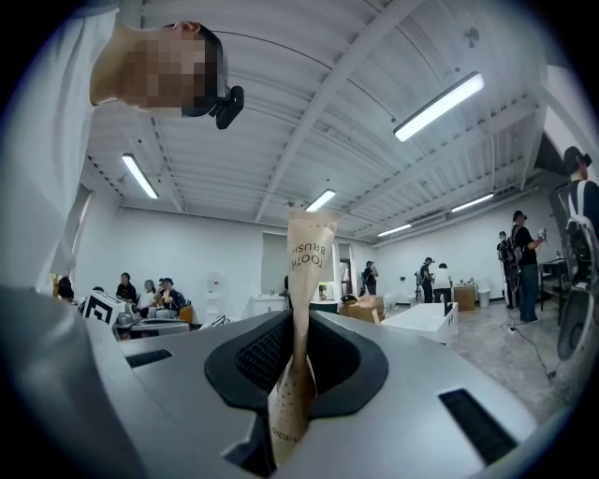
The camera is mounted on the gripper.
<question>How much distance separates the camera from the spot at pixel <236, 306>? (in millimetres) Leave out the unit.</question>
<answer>3076</answer>
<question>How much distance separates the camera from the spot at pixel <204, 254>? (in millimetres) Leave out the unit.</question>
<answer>3033</answer>
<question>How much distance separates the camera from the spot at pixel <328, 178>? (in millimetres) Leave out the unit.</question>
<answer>2345</answer>
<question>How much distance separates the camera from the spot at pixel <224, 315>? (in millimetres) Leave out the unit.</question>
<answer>2178</answer>
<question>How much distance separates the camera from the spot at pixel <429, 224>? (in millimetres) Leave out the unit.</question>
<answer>3304</answer>
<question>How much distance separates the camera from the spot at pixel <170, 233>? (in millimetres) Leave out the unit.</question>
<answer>2742</answer>
